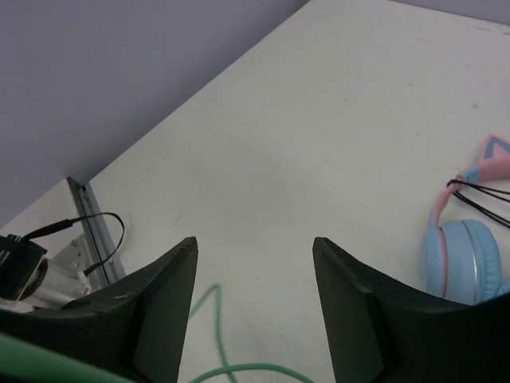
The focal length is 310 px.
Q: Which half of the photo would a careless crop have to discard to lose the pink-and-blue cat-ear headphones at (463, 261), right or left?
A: Right.
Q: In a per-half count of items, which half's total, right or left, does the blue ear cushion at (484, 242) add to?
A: Right.
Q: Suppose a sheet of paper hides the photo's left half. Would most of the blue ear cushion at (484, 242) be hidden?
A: No.
